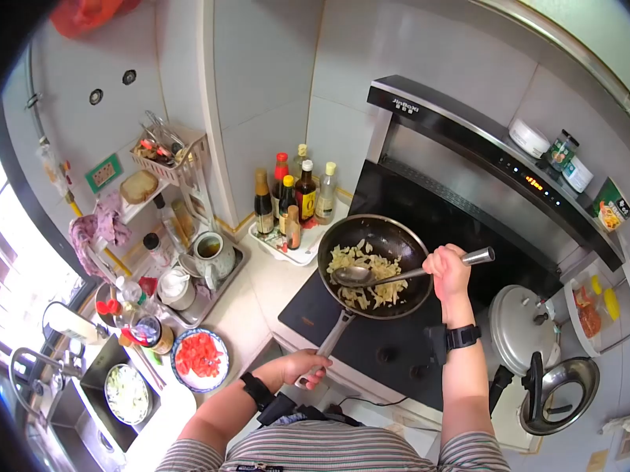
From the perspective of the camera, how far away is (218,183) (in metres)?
0.650

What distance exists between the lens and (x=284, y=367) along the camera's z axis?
390mm

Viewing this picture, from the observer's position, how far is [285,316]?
673 millimetres

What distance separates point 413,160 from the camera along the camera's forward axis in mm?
2116

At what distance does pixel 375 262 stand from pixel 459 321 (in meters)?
0.404

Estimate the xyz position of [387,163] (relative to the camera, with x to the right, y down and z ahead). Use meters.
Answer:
(0.218, -0.224, 0.694)

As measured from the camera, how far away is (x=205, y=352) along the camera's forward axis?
56.2 cm

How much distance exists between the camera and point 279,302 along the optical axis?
695mm

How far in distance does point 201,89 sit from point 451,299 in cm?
64.5

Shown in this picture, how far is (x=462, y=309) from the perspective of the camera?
1.080ft

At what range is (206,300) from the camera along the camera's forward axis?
678 mm

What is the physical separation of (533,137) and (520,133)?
0.033 metres

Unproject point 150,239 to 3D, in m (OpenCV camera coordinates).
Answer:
(-0.556, 0.007, 0.679)

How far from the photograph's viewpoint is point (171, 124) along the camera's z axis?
54.8 centimetres

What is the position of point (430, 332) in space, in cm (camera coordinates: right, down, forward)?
(17.9, 15.1, 32.7)

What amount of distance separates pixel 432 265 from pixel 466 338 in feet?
0.465

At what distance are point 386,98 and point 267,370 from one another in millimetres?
604
